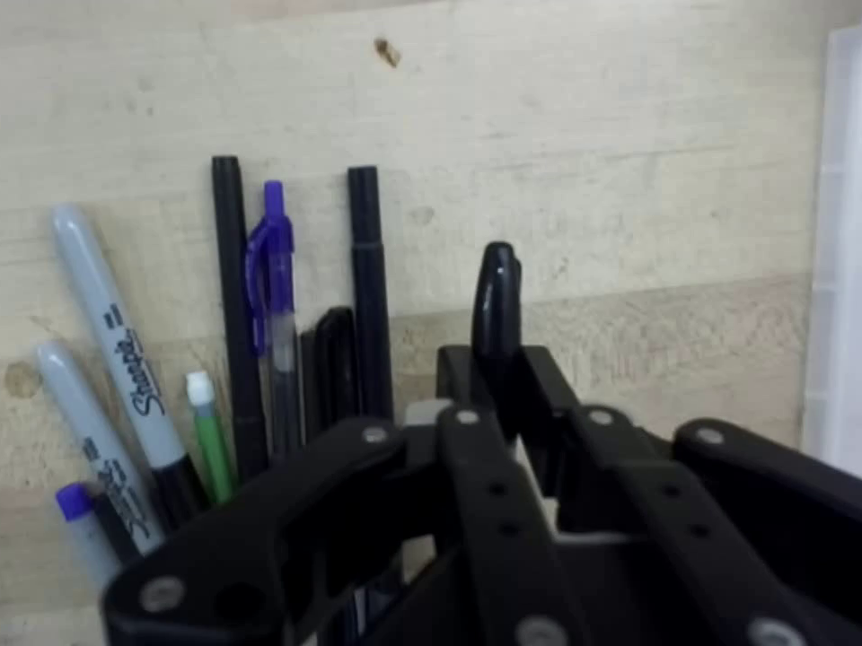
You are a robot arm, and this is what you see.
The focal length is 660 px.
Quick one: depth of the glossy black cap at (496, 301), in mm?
155 mm
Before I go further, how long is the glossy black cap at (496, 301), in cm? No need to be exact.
3 cm
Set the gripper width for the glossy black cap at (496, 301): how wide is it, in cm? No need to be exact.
1 cm
